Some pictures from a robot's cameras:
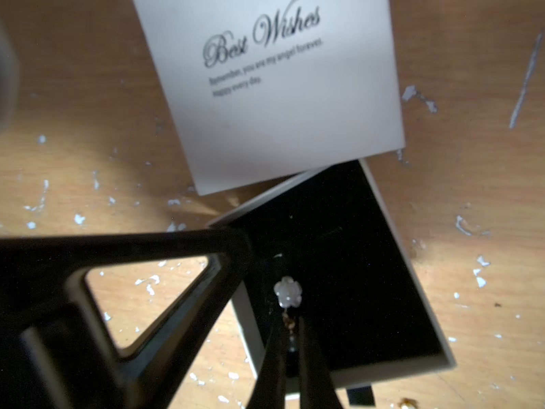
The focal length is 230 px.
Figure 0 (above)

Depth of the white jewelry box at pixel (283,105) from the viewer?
about 3.0 in
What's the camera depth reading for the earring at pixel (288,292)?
about 4.2 in
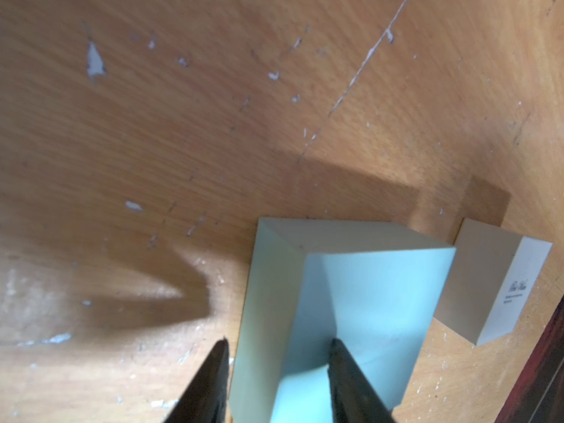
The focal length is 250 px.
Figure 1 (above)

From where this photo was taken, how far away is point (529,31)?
about 6.9 in
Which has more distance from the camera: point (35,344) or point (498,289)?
point (498,289)
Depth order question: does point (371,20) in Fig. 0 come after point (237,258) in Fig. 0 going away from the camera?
no
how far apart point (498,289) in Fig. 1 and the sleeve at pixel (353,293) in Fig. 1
about 6.2 in
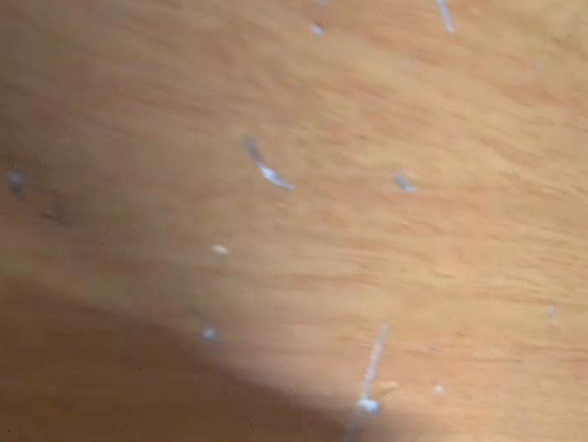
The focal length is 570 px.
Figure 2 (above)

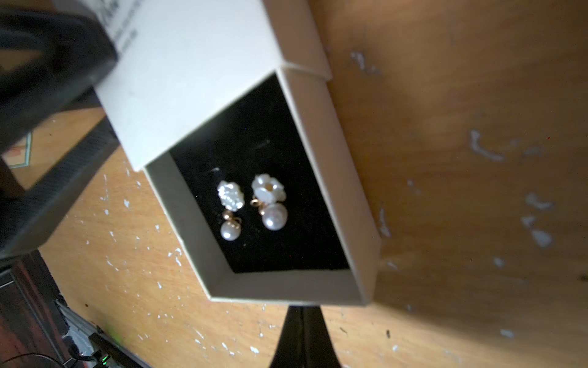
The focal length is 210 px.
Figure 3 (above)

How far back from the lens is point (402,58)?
about 2.4 in
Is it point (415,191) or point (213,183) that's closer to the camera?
point (415,191)
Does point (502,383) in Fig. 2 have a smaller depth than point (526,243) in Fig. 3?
no
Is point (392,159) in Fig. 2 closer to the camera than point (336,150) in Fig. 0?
no
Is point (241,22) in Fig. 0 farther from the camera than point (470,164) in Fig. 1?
no
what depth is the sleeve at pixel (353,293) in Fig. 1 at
about 3.7 in
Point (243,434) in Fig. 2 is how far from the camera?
about 4.4 in
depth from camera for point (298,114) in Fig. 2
about 4.6 in
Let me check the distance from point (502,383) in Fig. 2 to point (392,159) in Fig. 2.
about 2.6 in
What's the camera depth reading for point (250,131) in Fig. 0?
about 3.2 in
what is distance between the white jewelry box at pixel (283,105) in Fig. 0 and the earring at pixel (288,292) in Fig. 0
about 3.0 in
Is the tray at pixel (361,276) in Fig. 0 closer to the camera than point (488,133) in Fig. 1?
yes
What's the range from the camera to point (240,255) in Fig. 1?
about 4.2 in
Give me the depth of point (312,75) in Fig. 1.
about 3.9 in
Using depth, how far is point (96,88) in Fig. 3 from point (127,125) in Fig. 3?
about 0.7 in
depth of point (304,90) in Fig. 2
about 4.6 in
